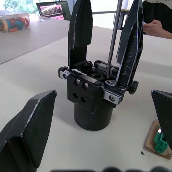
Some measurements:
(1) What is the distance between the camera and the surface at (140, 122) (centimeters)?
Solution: approximately 18.3 centimeters
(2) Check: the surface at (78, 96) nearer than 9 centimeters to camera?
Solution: no
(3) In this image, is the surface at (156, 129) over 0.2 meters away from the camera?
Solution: no
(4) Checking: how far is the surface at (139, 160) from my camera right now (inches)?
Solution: approximately 5.5 inches
